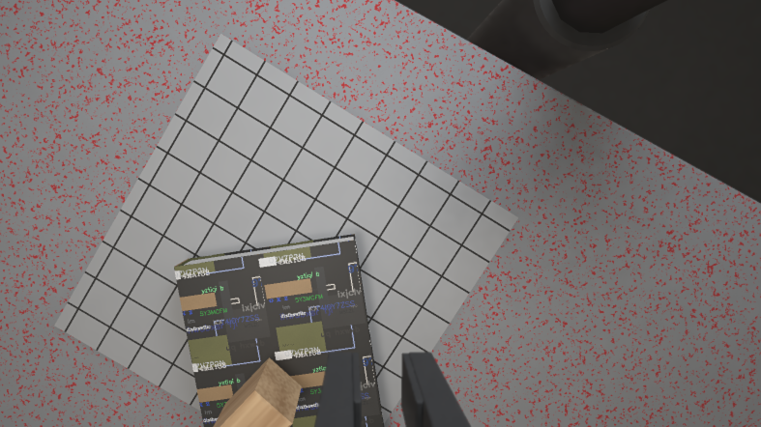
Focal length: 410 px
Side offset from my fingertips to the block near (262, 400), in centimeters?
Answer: left 6.5 cm
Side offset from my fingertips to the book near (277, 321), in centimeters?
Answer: left 6.3 cm
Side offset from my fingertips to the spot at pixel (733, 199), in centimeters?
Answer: right 30.6 cm
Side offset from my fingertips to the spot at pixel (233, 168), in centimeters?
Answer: left 10.2 cm
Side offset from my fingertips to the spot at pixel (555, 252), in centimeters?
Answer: right 16.3 cm
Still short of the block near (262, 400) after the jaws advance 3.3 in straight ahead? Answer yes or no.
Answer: yes
